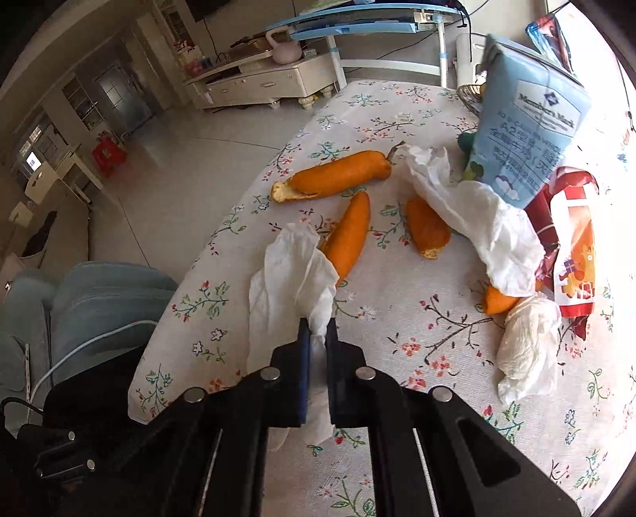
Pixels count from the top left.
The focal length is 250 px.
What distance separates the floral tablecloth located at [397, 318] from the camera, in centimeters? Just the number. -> 12.7
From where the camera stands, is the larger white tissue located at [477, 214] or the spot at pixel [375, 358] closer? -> larger white tissue located at [477, 214]
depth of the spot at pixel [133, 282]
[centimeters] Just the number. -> 49.2
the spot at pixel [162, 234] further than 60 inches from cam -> nope
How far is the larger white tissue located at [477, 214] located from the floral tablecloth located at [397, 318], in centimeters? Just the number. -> 7.0
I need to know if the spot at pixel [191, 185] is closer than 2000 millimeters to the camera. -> yep
